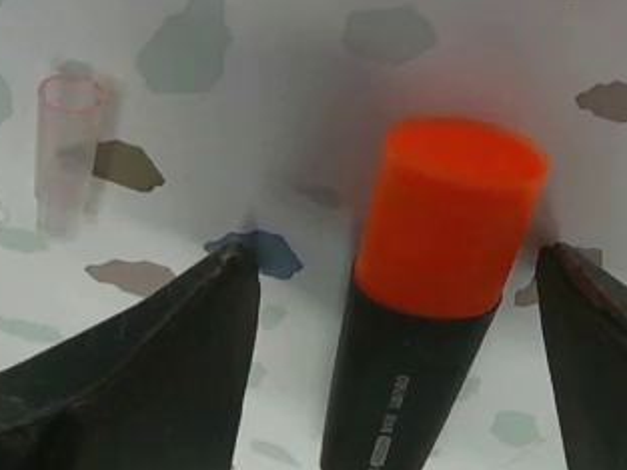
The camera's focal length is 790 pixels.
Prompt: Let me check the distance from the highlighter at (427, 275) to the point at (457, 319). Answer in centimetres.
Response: 1.3 cm.

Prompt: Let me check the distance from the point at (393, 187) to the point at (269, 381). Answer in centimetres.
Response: 7.7 cm.

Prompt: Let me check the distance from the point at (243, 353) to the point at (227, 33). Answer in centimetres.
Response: 5.5 cm.

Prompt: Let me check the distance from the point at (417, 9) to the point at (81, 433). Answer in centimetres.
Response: 7.5 cm.

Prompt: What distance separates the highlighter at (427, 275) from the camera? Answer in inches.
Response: 5.2 in.

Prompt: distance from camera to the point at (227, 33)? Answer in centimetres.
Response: 12.3 cm.

